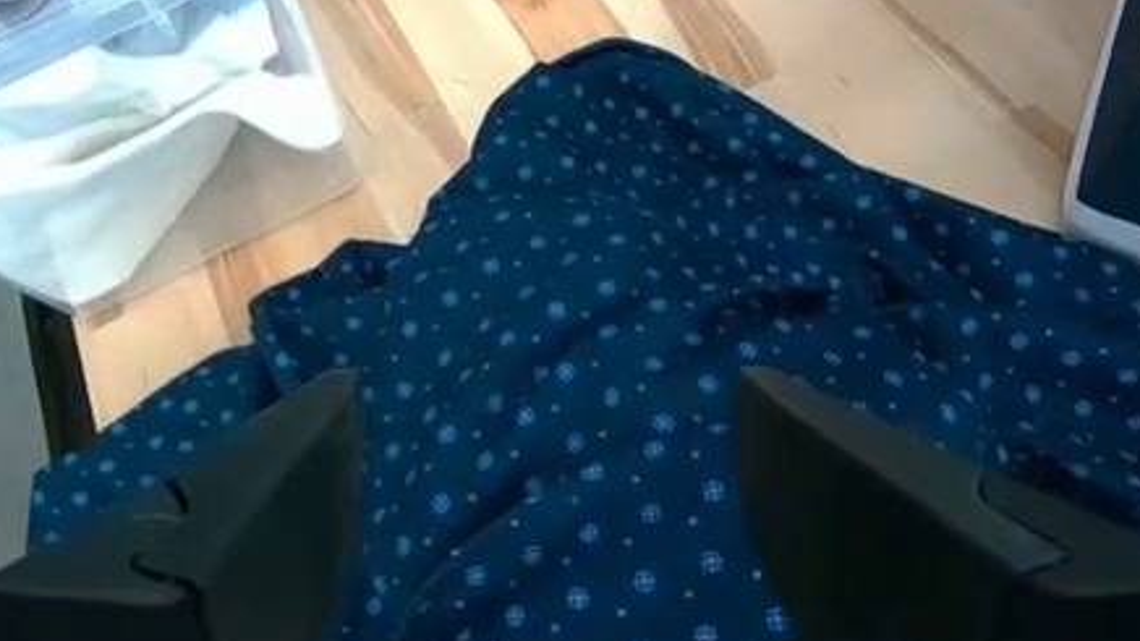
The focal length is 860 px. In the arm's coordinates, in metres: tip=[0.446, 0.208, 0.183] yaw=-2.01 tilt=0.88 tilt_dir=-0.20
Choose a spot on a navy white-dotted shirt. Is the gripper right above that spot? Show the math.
Navy white-dotted shirt: pixel (699, 459)
Going straight down, the gripper lands at: (647, 545)
Gap right in the picture ≈ 0.014 m
Gap up in the picture ≈ 0.020 m
Picture right, in the arm's axes = (cos(yaw), sin(yaw)) = (cos(-2.01), sin(-2.01)) = (-0.425, -0.905)
Picture up, in the arm's axes = (-sin(yaw), cos(yaw)) = (0.905, -0.425)
Move = gap right × picture right + gap up × picture up = 0.014 × (-0.425, -0.905) + 0.020 × (0.905, -0.425) = (0.012, -0.021) m
Goal = tip + move = (0.446, 0.208) + (0.012, -0.021) = (0.458, 0.187) m
Length of the move = √(0.012² + (-0.021)²) = 0.024 m
Lined up (within 0.02 m)? 0.024 ≥ 0.02, so no
